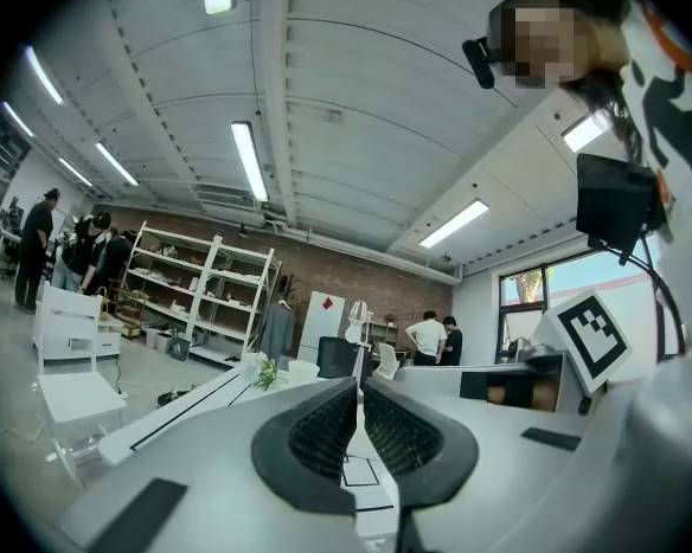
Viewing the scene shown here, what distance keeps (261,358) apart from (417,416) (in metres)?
0.685

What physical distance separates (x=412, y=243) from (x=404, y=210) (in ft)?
3.102

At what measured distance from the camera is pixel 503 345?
2.370 m

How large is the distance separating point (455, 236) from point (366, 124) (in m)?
2.155

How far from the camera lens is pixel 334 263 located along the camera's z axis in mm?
3468

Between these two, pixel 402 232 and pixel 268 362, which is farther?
pixel 402 232

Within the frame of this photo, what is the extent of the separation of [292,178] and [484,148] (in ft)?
7.513

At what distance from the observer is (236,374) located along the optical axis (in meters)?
0.597

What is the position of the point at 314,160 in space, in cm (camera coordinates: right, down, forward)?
(-39.3, -140.7, 197.1)

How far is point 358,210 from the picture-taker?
2.729 metres

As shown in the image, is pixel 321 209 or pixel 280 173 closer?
pixel 280 173

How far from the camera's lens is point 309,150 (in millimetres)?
1848

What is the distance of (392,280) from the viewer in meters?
3.580

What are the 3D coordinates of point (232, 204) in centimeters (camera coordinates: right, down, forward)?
(-191.9, -123.9, 270.1)

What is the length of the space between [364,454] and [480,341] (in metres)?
3.509

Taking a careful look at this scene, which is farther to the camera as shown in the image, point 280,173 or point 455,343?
point 455,343

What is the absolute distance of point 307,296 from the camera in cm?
324.1

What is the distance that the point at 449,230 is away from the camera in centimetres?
203.2

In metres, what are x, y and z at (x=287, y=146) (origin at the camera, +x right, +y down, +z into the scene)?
(-0.679, -1.482, 1.768)

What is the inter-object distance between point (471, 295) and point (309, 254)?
11.087 ft

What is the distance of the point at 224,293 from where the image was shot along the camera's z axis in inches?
115.02

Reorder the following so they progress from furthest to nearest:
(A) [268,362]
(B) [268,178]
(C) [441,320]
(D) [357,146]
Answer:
(C) [441,320], (B) [268,178], (D) [357,146], (A) [268,362]

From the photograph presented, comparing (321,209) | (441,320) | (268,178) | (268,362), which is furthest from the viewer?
(441,320)
